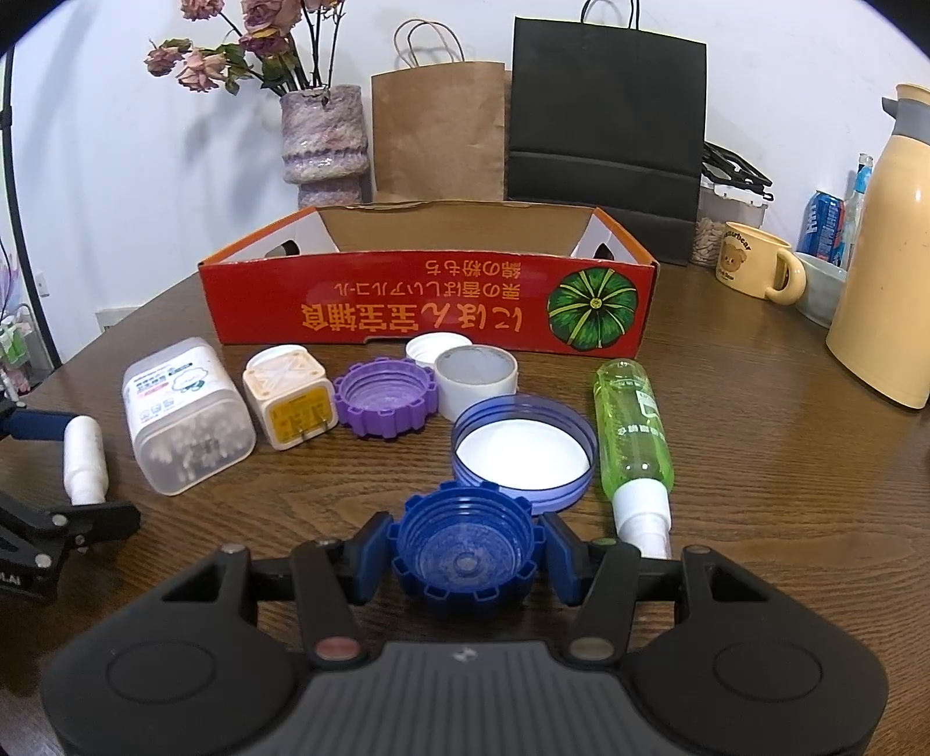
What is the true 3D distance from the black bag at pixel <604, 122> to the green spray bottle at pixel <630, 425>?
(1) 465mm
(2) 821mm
1
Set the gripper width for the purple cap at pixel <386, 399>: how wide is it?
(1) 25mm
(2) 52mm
2
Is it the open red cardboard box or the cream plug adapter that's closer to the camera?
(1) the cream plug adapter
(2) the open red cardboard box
1
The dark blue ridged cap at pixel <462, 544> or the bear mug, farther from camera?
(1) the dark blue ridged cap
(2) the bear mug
2
